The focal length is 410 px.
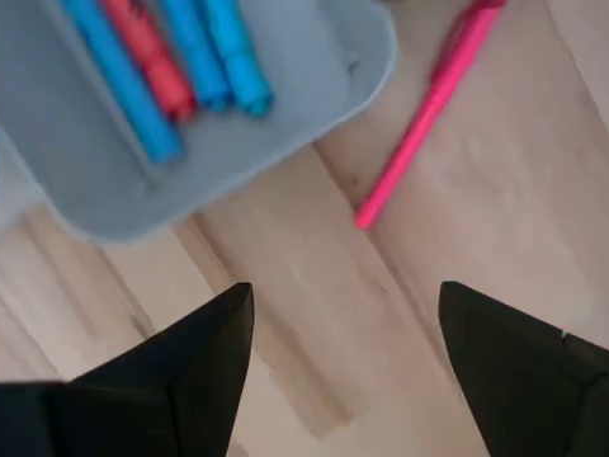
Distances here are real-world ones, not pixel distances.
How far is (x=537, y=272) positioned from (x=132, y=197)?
22.3 cm

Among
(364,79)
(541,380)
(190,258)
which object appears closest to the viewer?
(541,380)

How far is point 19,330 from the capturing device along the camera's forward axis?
0.816 ft

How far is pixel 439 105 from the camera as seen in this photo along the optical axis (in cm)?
20.7

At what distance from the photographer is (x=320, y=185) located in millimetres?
225

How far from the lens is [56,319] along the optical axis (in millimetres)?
246

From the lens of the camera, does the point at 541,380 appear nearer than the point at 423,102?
Yes

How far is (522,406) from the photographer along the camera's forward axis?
2.79 inches

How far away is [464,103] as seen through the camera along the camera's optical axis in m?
0.213

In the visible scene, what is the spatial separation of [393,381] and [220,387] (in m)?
0.189

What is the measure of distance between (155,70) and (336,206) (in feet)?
0.375

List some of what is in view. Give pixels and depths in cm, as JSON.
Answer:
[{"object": "pink marker", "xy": [426, 113], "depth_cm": 20.8}, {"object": "grey tray", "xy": [283, 140], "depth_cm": 21.9}]

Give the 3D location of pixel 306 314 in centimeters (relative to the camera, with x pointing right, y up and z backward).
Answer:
(0.1, -5.0, -23.8)

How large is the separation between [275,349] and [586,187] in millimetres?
196

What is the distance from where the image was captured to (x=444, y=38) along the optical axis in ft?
0.682

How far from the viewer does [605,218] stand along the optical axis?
0.220 m

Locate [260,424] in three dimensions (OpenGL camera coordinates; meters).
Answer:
(-0.027, -0.121, -0.253)

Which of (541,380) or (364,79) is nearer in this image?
(541,380)
